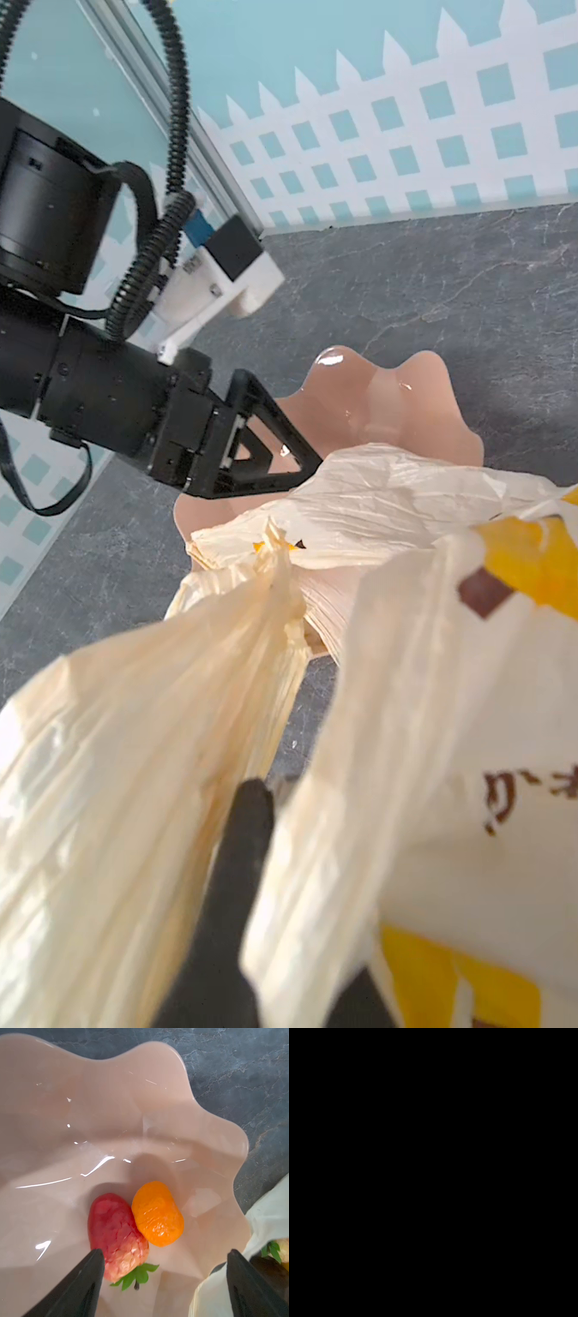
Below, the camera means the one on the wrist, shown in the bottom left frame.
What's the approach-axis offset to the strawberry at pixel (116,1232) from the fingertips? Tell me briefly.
I'd say 4.5 cm.

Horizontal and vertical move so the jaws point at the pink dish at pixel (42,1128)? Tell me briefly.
Roughly 9.3 cm to the left and 5.7 cm up.

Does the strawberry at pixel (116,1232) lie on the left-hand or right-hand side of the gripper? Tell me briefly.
That's left.

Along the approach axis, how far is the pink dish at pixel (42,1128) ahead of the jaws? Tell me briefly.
6.6 cm in the pointing direction.

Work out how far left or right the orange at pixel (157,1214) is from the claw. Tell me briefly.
Should be 0.4 cm to the left.

